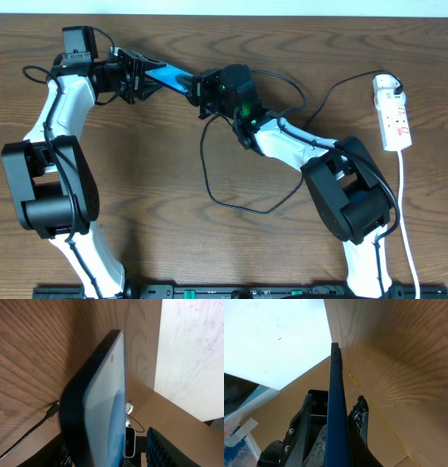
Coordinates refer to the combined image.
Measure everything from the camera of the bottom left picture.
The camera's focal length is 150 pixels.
The spot at pixel column 74, row 349 appears at a camera distance of 8.5 inches.
The spot at pixel column 5, row 339 appears at a camera distance of 5.4 inches.
The spot at pixel column 105, row 329 appears at a camera distance of 9.6 inches.
The spot at pixel column 148, row 417 appears at a camera distance of 39.6 inches.
The spot at pixel column 218, row 401 appears at a camera distance of 23.2 inches.
The spot at pixel column 216, row 437 appears at a camera distance of 34.3 inches.
The spot at pixel column 136, row 415 has a depth from the camera of 40.4 inches.
The spot at pixel column 5, row 339 lies at a distance from the spot at pixel column 148, row 417 of about 38.2 inches.
